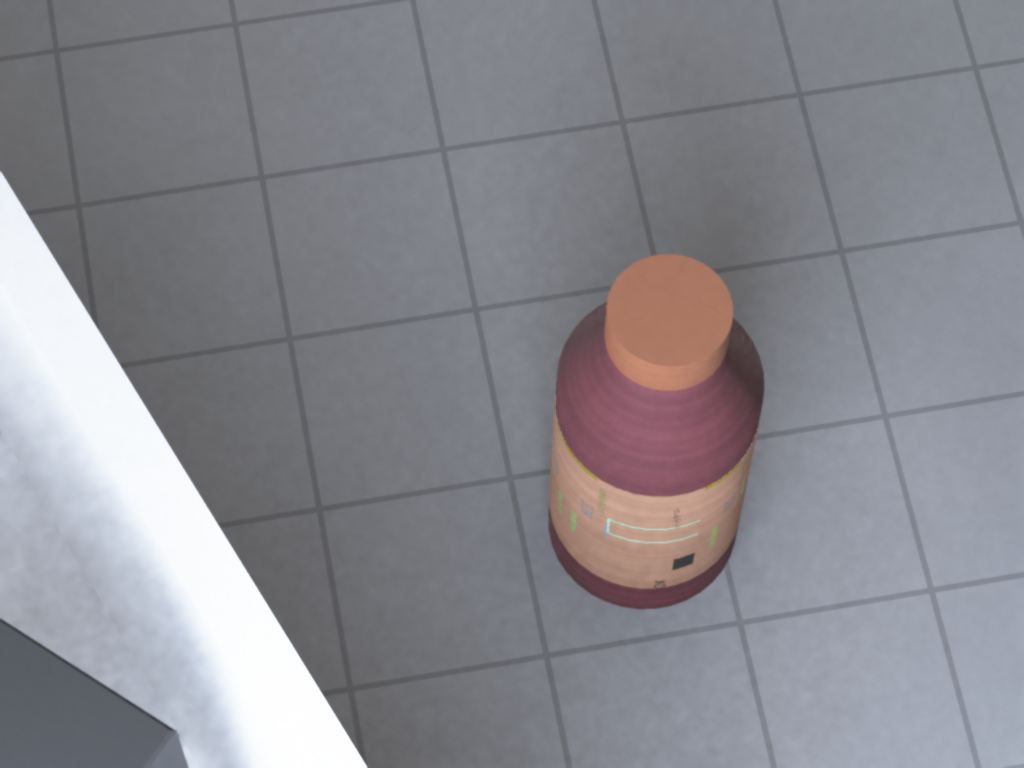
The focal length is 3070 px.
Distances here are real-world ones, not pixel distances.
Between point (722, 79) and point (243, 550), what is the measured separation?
20.2 centimetres

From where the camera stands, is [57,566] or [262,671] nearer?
[262,671]

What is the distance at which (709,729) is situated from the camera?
2.666ft

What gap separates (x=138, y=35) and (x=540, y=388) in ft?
0.541

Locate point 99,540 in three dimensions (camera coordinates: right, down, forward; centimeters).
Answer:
(-10.1, 3.8, 75.2)

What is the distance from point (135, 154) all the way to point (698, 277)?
8.80 inches

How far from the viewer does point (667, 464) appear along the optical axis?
747 millimetres

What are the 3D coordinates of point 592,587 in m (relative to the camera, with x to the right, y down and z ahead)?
(0.022, 0.055, 0.824)

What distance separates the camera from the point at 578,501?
2.574 feet

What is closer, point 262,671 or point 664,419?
point 262,671

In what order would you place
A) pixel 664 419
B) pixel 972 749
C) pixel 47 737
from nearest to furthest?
pixel 47 737, pixel 664 419, pixel 972 749

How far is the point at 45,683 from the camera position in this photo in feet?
2.026

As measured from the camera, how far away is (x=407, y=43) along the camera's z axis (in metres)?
0.905

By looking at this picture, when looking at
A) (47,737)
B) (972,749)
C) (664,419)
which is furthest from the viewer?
(972,749)

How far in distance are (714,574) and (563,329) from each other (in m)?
0.087

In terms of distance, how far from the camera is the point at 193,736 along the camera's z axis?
777mm

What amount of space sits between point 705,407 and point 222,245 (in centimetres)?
19.2

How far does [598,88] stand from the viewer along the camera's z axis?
0.900 metres

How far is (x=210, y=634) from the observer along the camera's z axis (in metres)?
0.644

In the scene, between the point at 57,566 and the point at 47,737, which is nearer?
the point at 47,737

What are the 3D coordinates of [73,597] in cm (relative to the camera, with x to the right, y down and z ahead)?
(-11.8, 5.7, 82.3)

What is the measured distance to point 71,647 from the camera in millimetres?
817

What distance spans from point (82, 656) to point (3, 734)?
203 mm
